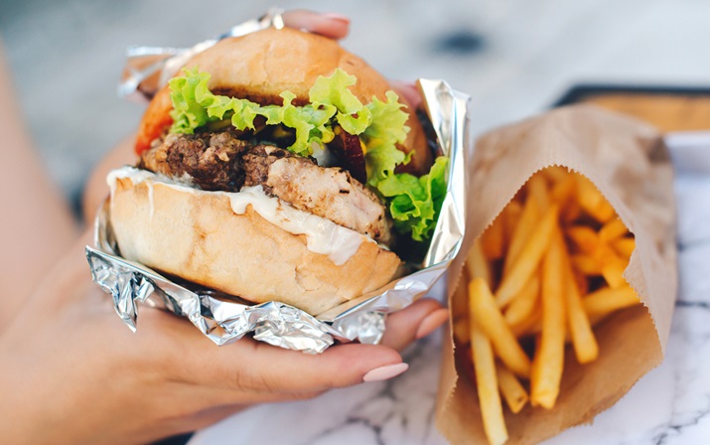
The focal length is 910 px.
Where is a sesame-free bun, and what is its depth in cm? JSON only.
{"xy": [236, 248], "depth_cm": 31.7}
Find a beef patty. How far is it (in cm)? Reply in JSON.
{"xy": [271, 175], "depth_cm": 32.0}
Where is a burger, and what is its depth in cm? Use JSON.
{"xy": [277, 174], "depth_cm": 32.0}
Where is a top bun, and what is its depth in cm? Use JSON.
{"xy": [295, 75], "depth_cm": 33.3}
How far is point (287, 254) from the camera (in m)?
0.32
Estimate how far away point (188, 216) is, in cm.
31.9
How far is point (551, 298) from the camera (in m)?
0.37
